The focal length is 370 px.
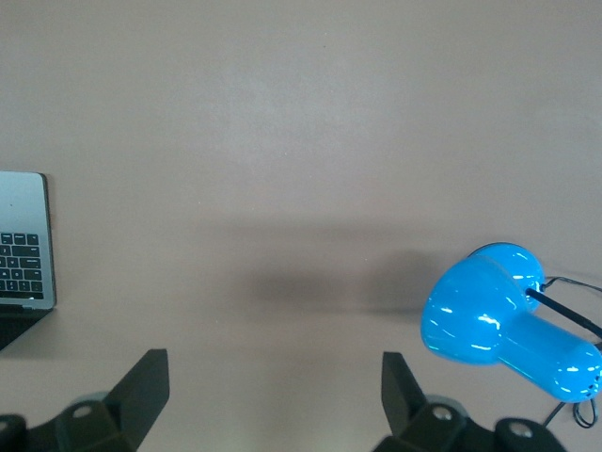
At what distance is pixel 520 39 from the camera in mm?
513

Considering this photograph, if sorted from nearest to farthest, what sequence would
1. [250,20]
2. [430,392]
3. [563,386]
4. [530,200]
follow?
[563,386] → [250,20] → [530,200] → [430,392]

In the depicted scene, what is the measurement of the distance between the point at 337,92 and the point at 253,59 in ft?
0.418

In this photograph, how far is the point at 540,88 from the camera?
20.69 inches

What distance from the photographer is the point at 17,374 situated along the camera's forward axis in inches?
23.39

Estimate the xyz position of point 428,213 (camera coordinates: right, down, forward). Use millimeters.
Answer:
(191, -22, 556)

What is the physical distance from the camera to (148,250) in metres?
0.561

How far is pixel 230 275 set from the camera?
56.9 centimetres

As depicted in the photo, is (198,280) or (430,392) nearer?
(198,280)

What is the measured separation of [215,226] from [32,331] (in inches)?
13.73

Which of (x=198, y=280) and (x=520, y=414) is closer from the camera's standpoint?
(x=198, y=280)

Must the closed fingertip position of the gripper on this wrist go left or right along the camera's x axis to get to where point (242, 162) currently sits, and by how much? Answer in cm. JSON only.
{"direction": "left", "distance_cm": 8.0}

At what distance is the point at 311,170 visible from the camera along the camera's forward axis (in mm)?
543

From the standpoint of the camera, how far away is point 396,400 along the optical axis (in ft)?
0.415

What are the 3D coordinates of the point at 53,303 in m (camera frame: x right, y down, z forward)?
(-0.392, 0.119, 0.565)

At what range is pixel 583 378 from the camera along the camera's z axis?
27.9 cm

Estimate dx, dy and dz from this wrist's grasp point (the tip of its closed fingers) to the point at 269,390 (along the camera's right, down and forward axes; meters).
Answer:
(-0.046, 0.212, 0.442)

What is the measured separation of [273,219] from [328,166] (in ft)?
0.380

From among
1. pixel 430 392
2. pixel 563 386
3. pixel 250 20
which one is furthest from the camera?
pixel 430 392

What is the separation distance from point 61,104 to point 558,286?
809mm

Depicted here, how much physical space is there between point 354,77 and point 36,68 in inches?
17.77

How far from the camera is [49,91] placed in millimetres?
517

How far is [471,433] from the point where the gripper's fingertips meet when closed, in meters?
0.085

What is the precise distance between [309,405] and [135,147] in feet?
1.632

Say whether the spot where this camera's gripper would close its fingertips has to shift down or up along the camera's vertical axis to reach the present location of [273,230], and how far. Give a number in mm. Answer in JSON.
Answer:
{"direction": "up", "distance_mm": 56}

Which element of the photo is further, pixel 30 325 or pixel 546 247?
pixel 546 247

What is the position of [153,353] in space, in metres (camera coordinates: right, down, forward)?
(-0.058, 0.049, 0.140)
